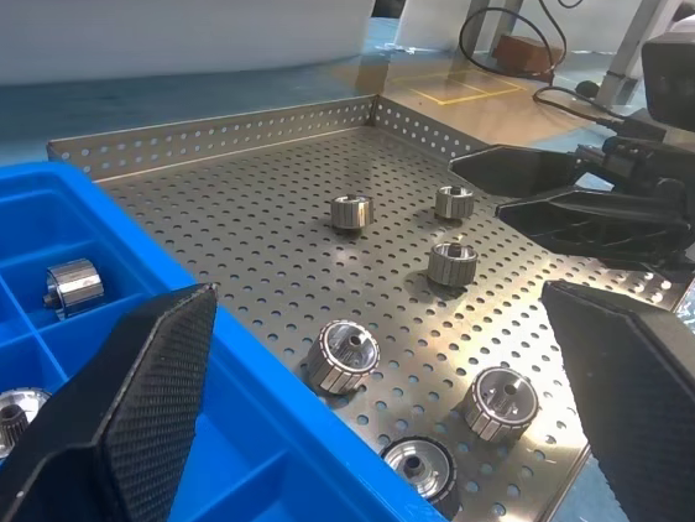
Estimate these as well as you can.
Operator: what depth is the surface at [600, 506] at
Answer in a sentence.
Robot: The camera sees the surface at [600, 506] at a depth of 22.9cm.
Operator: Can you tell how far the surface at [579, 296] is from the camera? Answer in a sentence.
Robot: The surface at [579, 296] has a depth from the camera of 9.4cm.
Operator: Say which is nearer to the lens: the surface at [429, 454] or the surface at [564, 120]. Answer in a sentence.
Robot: Of the two, the surface at [429, 454] and the surface at [564, 120], the one nearest the camera is the surface at [429, 454].
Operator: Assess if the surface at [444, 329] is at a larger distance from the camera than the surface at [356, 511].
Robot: Yes.
